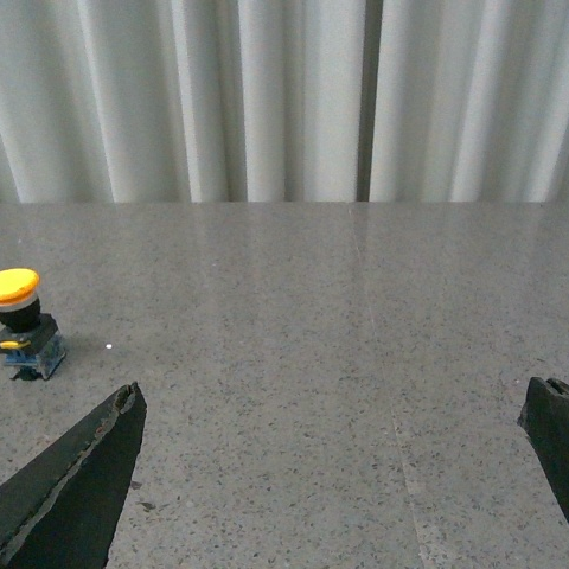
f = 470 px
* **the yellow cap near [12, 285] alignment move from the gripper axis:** left: 19.0 centimeters, then down: 8.4 centimeters
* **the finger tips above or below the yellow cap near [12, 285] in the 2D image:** below
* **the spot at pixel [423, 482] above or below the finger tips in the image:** below
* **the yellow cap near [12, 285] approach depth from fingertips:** 19.7 centimeters
